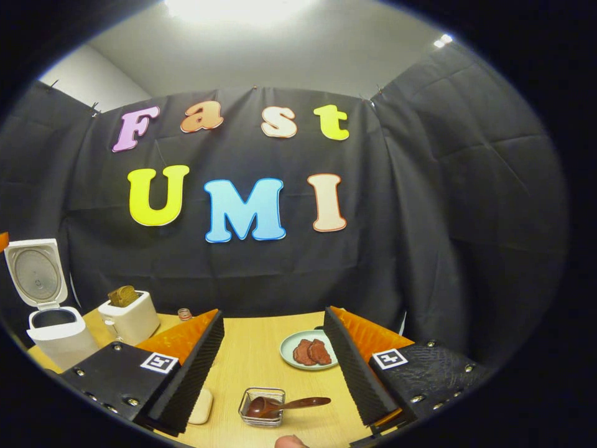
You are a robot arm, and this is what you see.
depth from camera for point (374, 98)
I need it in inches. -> 39.4 inches from the camera.
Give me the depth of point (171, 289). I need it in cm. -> About 75.3 centimeters.
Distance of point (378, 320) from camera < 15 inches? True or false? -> False
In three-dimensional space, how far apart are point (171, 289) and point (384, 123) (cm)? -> I get 151.6 centimeters.
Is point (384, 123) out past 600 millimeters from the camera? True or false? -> True
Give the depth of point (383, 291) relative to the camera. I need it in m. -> The depth is 0.848 meters.
